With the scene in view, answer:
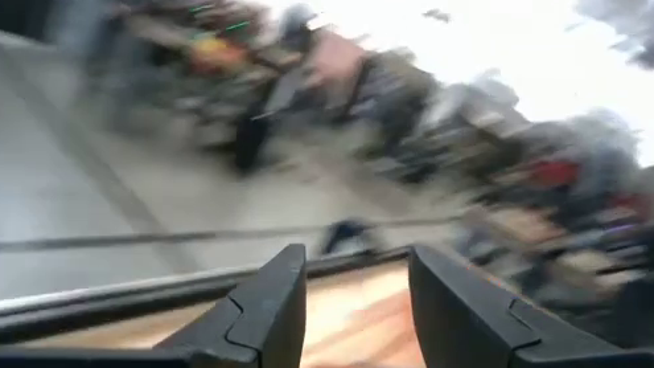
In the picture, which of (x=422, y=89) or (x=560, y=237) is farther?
(x=422, y=89)

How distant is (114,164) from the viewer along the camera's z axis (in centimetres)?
282.9

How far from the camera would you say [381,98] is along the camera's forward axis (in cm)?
502.7

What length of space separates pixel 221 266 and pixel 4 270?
0.963 m

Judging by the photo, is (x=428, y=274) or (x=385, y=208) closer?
(x=428, y=274)

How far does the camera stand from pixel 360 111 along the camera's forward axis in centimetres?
509.7

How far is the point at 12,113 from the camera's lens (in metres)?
2.845

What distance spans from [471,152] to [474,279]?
5.015m

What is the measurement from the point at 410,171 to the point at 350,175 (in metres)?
0.711

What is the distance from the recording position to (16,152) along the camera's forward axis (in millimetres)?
2392

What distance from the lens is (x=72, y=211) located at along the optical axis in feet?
6.939

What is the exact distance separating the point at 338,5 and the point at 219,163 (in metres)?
2.291

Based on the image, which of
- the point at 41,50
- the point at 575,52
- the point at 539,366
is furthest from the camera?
the point at 41,50

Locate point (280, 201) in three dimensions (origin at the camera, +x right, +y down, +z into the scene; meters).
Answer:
(-0.388, 0.151, 3.604)

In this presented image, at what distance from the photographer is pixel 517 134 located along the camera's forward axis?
4.422 meters

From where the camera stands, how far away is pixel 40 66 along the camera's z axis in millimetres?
4019

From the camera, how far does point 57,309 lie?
0.309 m

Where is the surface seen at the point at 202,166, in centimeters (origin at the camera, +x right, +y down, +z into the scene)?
(-102.9, -14.7, 354.9)

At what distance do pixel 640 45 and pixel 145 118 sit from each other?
14.663 ft

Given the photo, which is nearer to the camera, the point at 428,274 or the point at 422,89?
the point at 428,274

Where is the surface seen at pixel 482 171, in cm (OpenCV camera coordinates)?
(174.6, -13.9, 479.9)

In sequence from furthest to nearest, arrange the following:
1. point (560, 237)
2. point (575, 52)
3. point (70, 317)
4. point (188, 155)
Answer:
point (575, 52)
point (188, 155)
point (560, 237)
point (70, 317)

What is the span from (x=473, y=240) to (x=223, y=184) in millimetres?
2156
